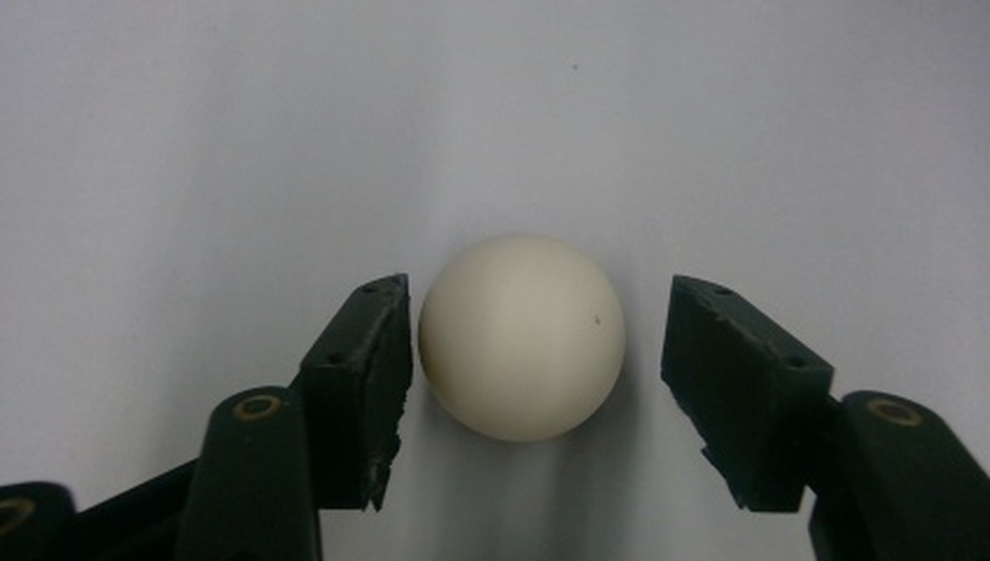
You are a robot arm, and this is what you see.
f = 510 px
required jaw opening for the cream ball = 0.033 m.
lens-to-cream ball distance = 0.075 m.
